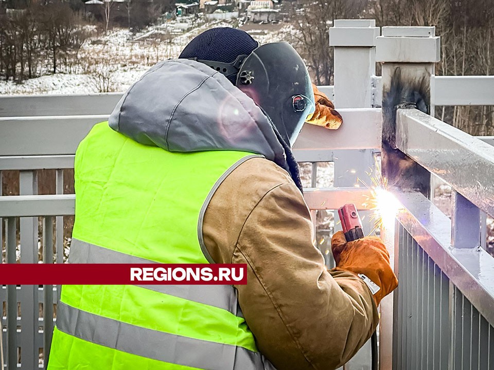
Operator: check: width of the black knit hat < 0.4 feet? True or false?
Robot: False
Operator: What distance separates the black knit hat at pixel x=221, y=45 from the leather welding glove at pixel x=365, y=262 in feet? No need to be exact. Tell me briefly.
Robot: Estimated: 2 feet.
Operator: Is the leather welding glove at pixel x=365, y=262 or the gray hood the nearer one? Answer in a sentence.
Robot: Pretty sure it's the gray hood.
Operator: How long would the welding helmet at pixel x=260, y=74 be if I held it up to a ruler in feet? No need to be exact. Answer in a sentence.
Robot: I'd guess 1 foot.
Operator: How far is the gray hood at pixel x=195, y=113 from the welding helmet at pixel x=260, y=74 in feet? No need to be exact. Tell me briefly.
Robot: Roughly 1 foot in a straight line.
